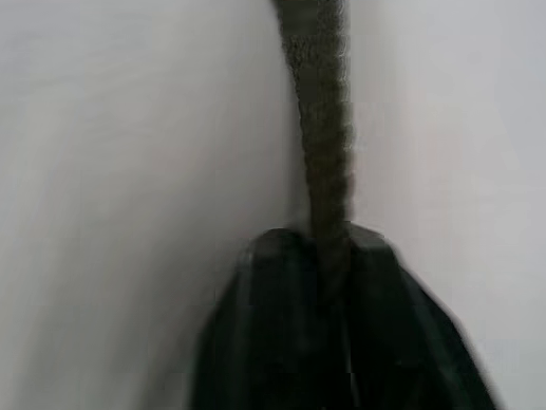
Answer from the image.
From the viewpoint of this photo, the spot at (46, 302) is 7.8 cm away.
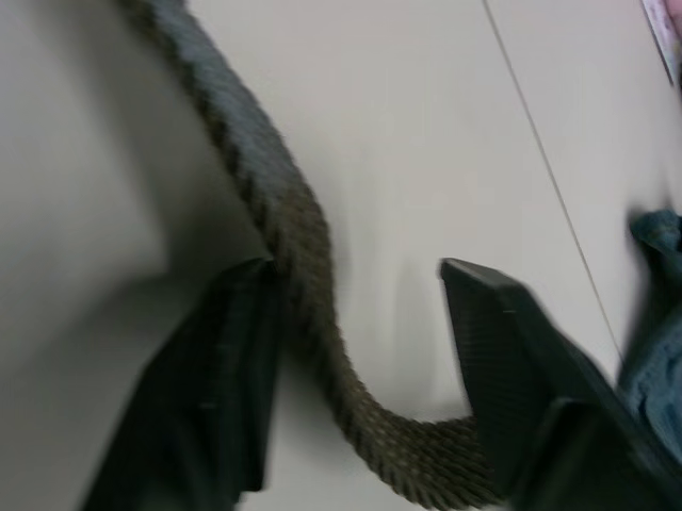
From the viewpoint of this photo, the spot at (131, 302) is 7.7 cm away.
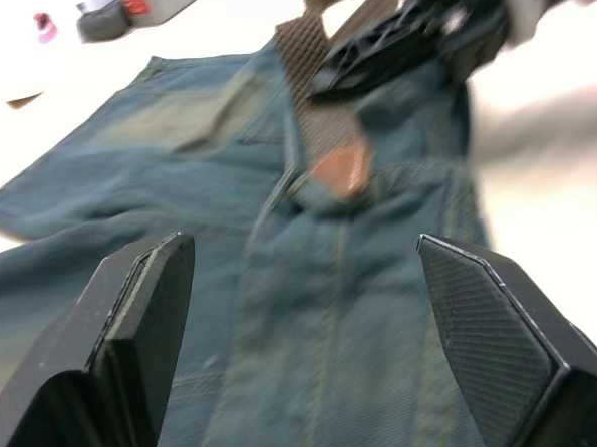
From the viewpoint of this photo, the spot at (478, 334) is 7.6 cm away.
